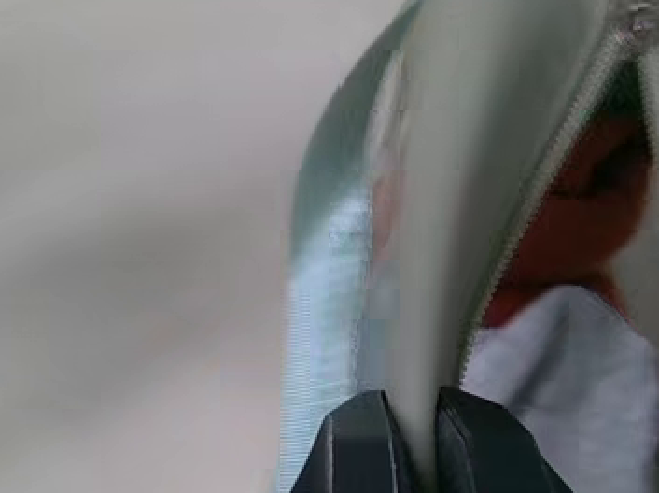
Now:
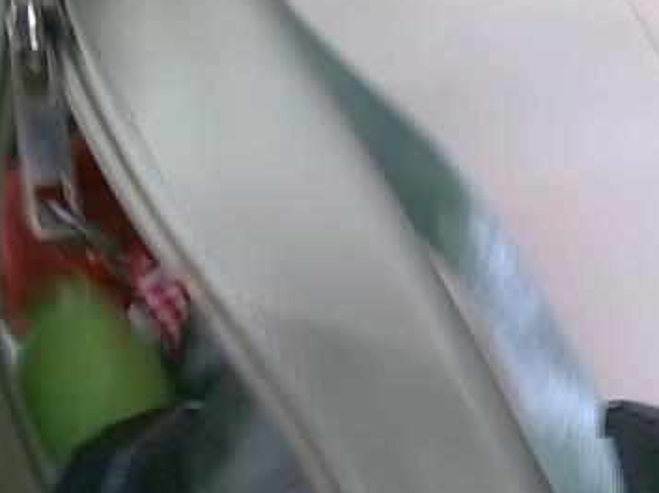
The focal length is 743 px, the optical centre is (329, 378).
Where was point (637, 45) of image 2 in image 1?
hidden
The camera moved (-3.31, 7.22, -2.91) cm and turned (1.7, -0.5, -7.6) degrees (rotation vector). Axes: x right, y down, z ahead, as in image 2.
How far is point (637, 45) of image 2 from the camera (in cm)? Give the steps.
Match in image 1: hidden, so can't triangulate
Depth by eye: about 35.3 cm
